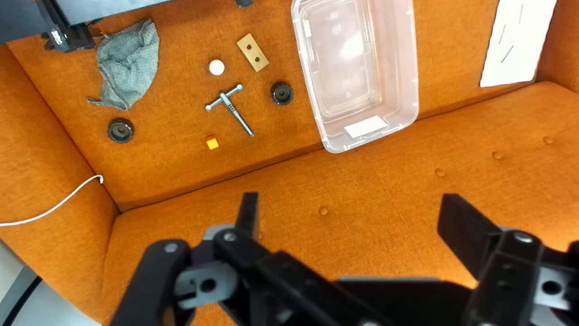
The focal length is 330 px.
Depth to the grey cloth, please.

752 mm.

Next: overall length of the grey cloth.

201 mm.

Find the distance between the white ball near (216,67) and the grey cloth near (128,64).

195 mm.

